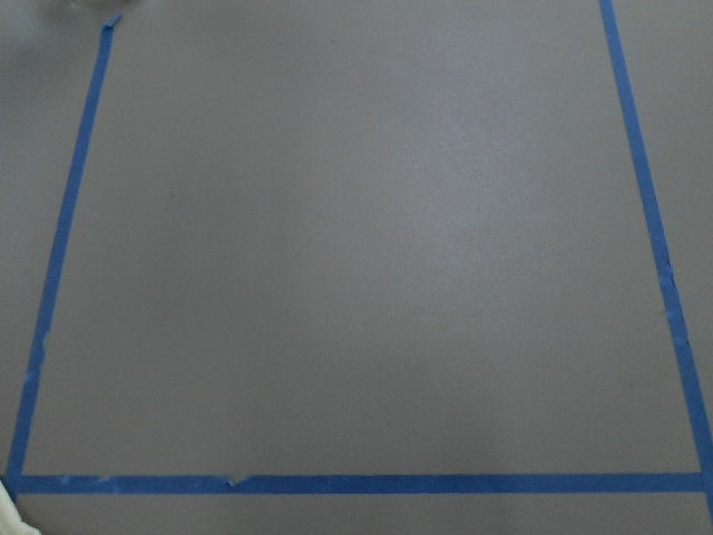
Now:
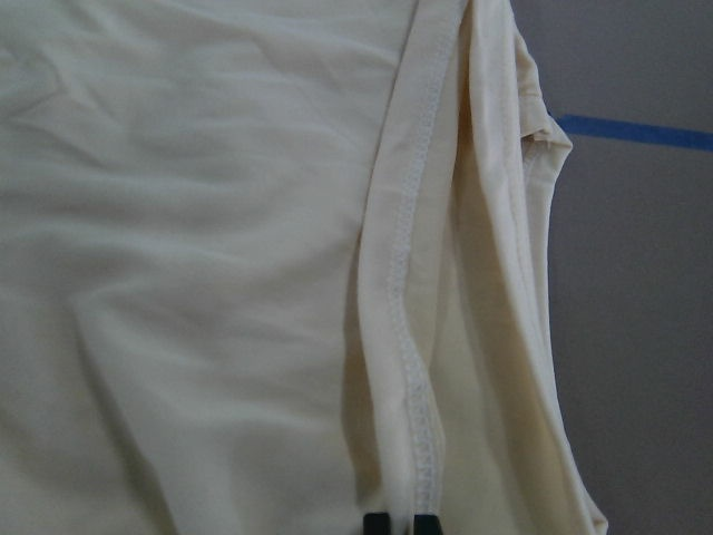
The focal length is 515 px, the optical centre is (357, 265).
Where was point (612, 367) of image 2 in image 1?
out of view
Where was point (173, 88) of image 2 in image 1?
out of view
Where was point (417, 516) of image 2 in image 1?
out of view
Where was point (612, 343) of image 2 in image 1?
out of view
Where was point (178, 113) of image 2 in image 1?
out of view
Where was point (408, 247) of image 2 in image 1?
out of view
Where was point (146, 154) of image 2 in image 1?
out of view
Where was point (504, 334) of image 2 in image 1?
out of view
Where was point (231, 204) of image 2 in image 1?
out of view
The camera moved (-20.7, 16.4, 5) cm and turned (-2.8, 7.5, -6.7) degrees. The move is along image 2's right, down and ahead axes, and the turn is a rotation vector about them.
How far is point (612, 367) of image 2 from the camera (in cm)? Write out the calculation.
In image 1: out of view, so can't triangulate
Depth by eye ≈ 20.0 cm
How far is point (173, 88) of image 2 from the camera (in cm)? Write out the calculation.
In image 1: out of view, so can't triangulate
Depth by eye ≈ 21.4 cm
